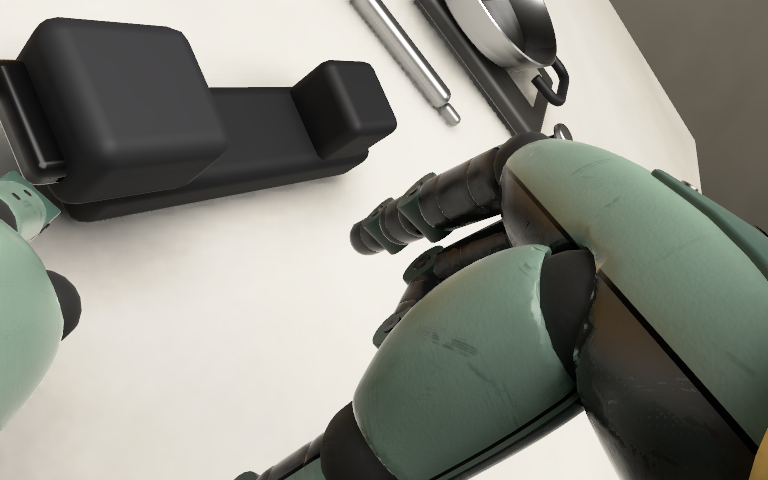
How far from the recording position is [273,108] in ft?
0.97

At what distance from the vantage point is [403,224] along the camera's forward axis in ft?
0.52

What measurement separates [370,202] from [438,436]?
0.30m

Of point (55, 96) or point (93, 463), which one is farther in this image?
point (93, 463)

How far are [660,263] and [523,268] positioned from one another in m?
0.02

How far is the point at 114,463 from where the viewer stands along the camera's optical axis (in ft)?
0.70

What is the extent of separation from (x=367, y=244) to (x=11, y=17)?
0.19m

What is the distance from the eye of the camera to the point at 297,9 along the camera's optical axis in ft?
1.29

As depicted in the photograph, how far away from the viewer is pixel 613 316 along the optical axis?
0.07 meters

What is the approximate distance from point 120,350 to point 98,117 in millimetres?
95

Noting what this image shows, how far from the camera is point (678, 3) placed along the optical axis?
1905 mm

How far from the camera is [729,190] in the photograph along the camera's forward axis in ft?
7.34

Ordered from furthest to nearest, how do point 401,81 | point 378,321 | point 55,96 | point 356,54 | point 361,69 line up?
point 401,81, point 356,54, point 378,321, point 361,69, point 55,96

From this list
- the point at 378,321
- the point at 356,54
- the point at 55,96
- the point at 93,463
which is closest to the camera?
the point at 55,96

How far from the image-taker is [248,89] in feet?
0.95

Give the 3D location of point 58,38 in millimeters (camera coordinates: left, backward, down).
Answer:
(98, -180, -60)

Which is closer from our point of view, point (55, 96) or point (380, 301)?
point (55, 96)

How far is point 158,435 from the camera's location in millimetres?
228

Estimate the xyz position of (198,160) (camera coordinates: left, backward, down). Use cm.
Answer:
(6.5, -21.0, -2.8)

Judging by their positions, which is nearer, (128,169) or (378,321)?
(128,169)

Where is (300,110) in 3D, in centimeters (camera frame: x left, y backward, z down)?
(4.3, -30.8, -6.6)

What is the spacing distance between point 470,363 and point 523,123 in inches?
20.15
